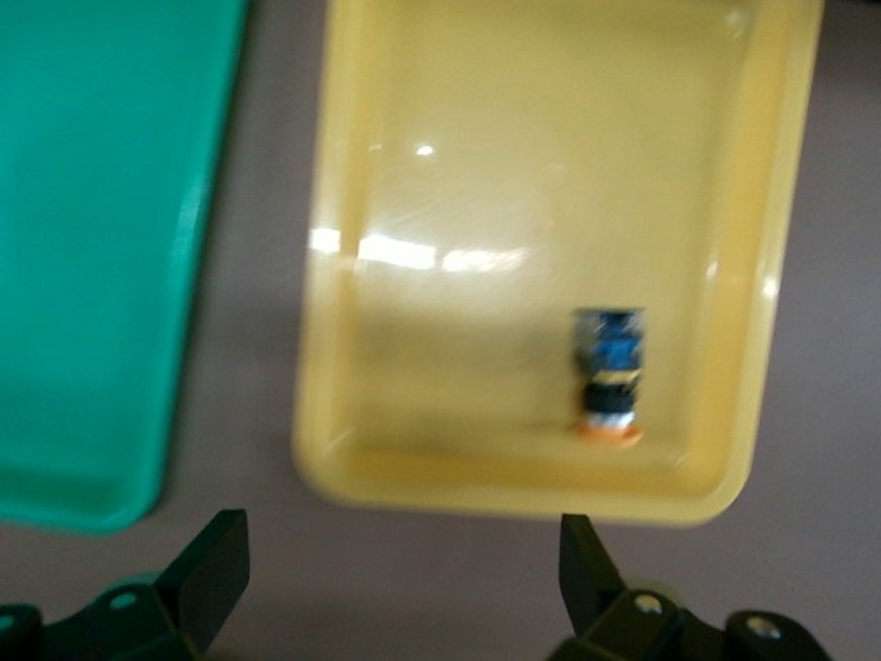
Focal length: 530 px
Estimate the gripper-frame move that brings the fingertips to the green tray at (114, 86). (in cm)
Left: 17.3 centimeters, then up: 18.2 centimeters, then forward: 15.7 centimeters.
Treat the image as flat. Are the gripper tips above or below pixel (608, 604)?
Above.
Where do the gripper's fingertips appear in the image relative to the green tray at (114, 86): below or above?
Below.
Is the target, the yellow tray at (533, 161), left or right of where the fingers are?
Right.
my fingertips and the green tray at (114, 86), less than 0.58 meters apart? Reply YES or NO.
YES.
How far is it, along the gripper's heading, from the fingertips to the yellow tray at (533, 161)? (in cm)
17.0 centimeters.
